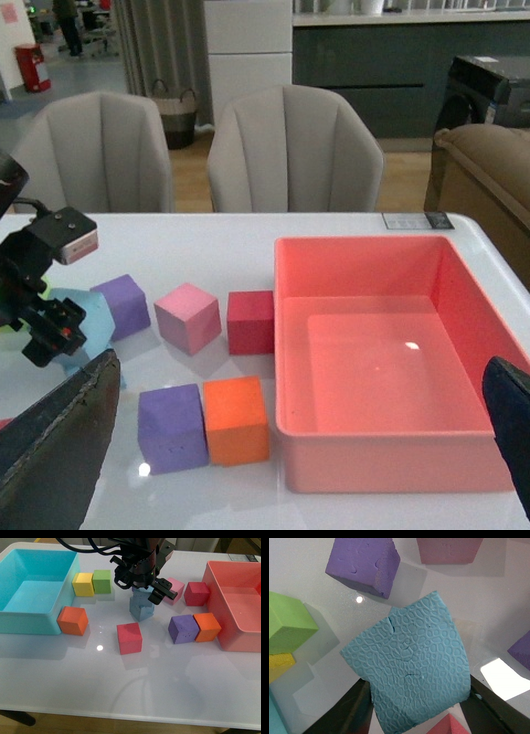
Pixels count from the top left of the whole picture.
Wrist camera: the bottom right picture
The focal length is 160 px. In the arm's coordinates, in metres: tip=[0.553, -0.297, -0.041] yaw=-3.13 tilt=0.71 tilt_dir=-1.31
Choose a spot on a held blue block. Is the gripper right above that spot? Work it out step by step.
Held blue block: pixel (412, 668)
Where the gripper would land: (413, 672)
Gap right in the image ≈ 0.002 m
Gap up in the image ≈ 0.002 m
Image right, in the arm's axes = (cos(yaw), sin(yaw)) = (cos(-3.13), sin(-3.13)) = (-1.000, -0.012)
Image up, in the arm's axes = (-sin(yaw), cos(yaw)) = (0.012, -1.000)
Move = gap right × image right + gap up × image up = 0.002 × (-1.000, -0.012) + 0.002 × (0.012, -1.000) = (-0.002, -0.002) m
Target = tip + move = (0.553, -0.297) + (-0.002, -0.002) = (0.551, -0.299) m
Distance to move = √((-0.002)² + (-0.002)²) = 0.003 m
Lined up (within 0.02 m)? 0.003 < 0.02, so yes
